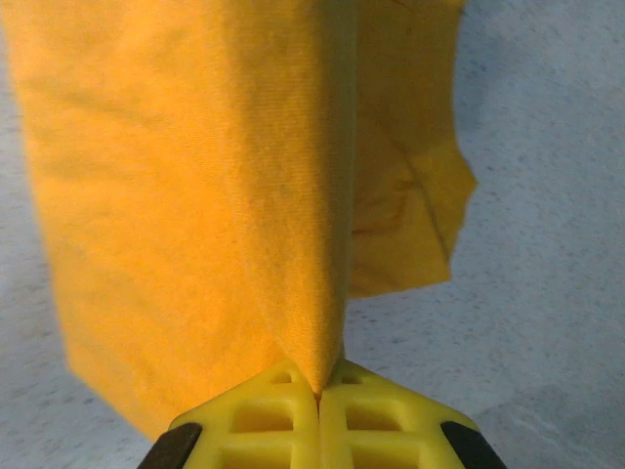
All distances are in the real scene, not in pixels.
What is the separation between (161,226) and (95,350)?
8.0 cm

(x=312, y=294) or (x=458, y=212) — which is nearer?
(x=312, y=294)

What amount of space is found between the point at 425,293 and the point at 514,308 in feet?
0.32

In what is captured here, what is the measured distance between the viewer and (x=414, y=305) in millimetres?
287

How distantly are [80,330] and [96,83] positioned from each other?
126mm

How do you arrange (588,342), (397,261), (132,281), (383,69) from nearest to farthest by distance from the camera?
(132,281) < (383,69) < (397,261) < (588,342)

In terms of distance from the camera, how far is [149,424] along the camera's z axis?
21.8 centimetres

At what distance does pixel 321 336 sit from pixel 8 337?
0.648 feet

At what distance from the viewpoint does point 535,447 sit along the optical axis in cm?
37.6

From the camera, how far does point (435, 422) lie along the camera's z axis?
0.204 feet

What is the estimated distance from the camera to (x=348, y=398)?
0.233ft

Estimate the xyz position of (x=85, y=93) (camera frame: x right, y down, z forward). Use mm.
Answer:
(-107, -68, 176)

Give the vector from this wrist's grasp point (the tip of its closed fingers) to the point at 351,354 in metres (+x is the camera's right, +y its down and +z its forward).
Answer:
(0.025, 0.049, 0.182)

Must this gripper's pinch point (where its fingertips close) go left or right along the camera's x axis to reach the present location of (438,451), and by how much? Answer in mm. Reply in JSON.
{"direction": "right", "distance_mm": 17}

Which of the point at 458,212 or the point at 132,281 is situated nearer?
the point at 132,281

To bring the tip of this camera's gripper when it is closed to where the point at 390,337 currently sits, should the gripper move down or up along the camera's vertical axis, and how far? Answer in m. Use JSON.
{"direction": "down", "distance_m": 0.039}

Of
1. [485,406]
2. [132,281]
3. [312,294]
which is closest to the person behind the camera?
[312,294]

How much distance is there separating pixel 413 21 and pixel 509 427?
356 millimetres

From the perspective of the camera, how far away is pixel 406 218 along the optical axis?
26.3 centimetres

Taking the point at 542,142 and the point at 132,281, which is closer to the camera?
the point at 132,281

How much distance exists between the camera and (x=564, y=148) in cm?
31.3

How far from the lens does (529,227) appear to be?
315 millimetres

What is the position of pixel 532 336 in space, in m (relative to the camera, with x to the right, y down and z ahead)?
(0.198, 0.089, 0.343)

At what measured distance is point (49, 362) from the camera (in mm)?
205

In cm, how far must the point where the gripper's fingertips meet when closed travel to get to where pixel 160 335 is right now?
13.4

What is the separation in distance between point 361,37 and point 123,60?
133 mm

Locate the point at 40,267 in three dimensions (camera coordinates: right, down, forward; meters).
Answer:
(-0.141, 0.015, 0.195)
